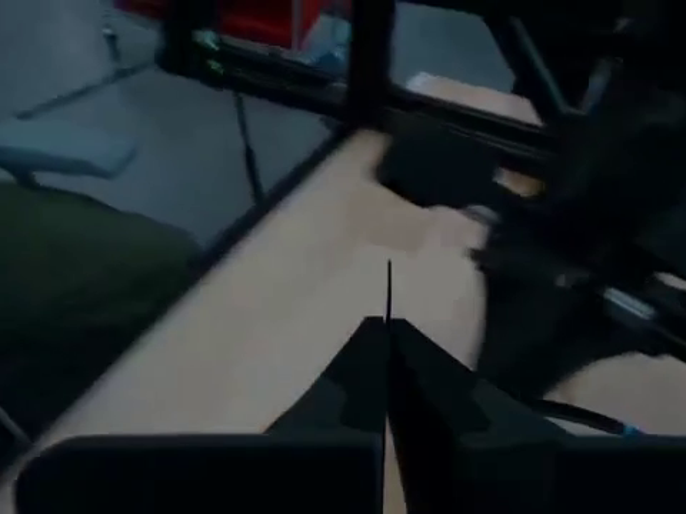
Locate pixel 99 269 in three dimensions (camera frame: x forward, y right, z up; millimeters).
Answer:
(560, -295, -15)

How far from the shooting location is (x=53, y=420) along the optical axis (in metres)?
0.24

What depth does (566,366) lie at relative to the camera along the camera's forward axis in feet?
0.61

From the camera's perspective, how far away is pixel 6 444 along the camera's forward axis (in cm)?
21.8

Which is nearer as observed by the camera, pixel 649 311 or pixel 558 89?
pixel 649 311

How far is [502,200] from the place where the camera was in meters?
0.17

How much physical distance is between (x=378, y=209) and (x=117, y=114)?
1.81 m

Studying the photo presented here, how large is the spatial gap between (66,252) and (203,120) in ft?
4.60

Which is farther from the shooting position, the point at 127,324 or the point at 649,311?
the point at 127,324

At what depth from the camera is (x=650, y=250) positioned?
153 mm

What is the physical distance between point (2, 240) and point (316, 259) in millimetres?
458

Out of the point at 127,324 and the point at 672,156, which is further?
the point at 127,324

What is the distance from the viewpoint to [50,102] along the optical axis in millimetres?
1867

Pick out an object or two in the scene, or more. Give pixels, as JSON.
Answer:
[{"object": "ziptie", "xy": [389, 293]}]

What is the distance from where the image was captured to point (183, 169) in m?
1.60

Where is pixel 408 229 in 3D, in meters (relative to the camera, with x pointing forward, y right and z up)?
(0.375, 0.052, 0.022)

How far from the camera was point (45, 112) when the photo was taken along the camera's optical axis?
182.7 cm

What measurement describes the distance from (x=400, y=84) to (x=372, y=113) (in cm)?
9.8
